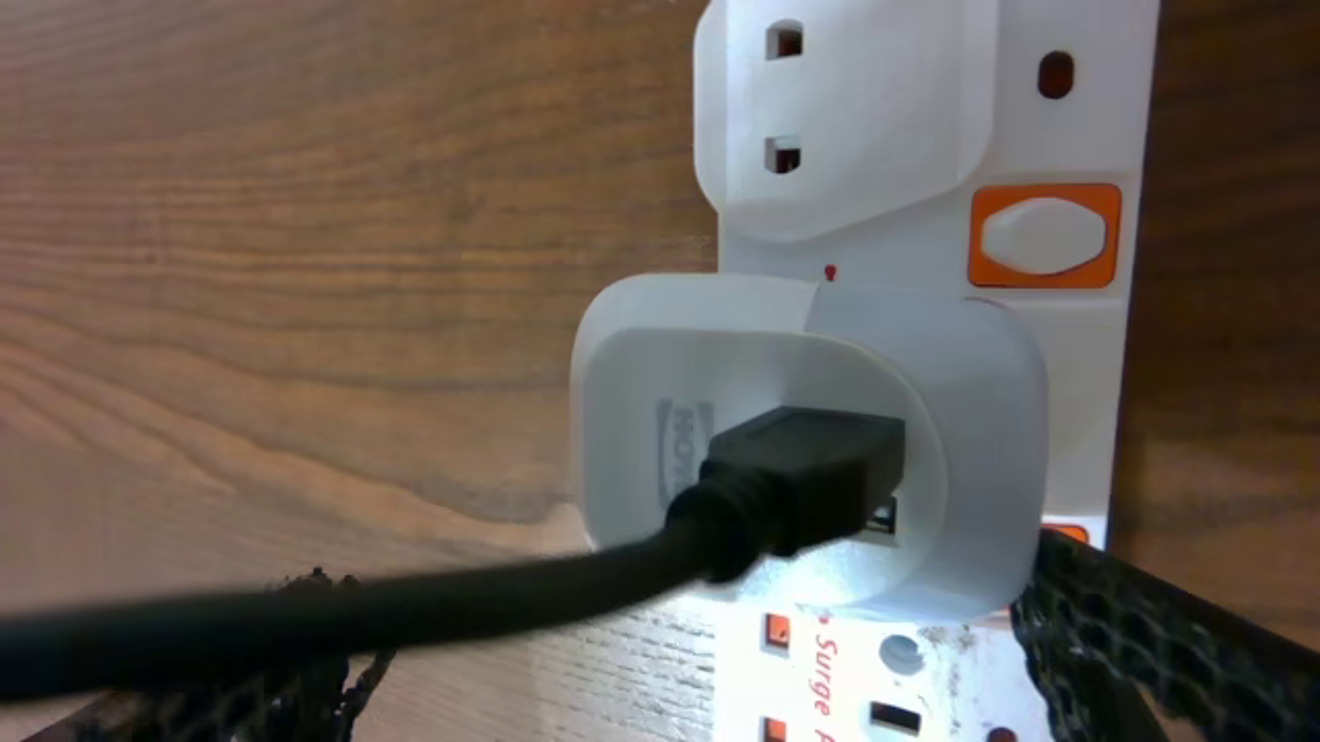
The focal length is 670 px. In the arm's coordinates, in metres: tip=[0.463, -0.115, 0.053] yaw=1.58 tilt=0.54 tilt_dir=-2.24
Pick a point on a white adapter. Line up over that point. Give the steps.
White adapter: at (708, 349)
Going straight down, the gripper lands at: (772, 498)
Gap right in the image ≈ 0.007 m, after correcting for the viewing angle (in raw pixels, the point is left of the landing spot)
Gap up in the image ≈ 0.038 m
Image right, in the arm's axes = (cos(yaw), sin(yaw)) = (cos(1.58), sin(1.58)) = (-0.009, 1.000)
Image up, in the arm's axes = (-sin(yaw), cos(yaw)) = (-1.000, -0.009)
Move = gap right · image right + gap up · image up = 0.007 · (-0.009, 1.000) + 0.038 · (-1.000, -0.009) = (-0.038, 0.007) m
Goal = tip + move = (0.463, -0.115) + (-0.038, 0.007) = (0.425, -0.108) m
Length of the move = √((-0.038)² + 0.007²) = 0.039 m
Lined up to begin with (within 0.02 m)? 0.039 ≥ 0.02, so no
